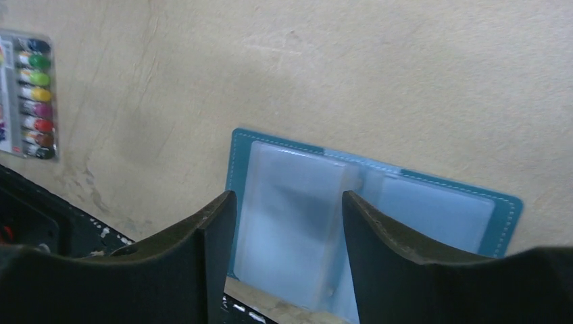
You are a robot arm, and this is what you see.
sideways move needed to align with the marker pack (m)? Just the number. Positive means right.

-0.212

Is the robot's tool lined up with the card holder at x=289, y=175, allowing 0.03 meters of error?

yes

